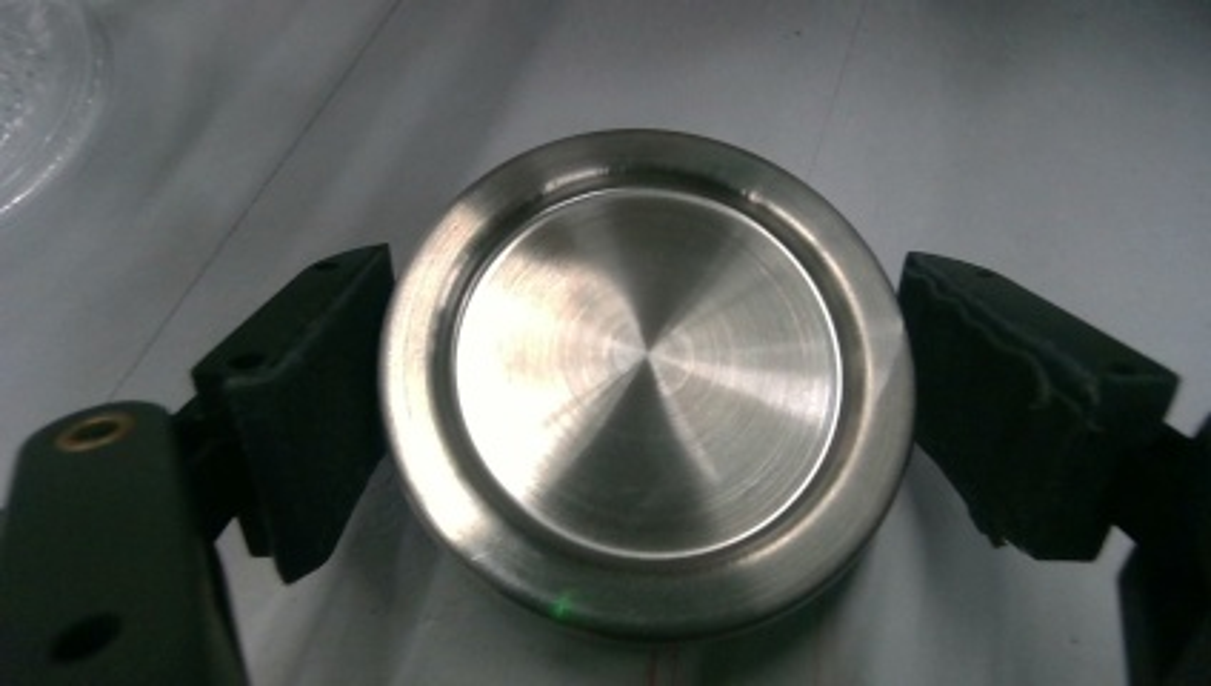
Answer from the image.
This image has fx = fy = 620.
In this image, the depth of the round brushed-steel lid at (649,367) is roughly 7.8 centimeters.
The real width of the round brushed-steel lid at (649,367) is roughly 6.5 centimeters.
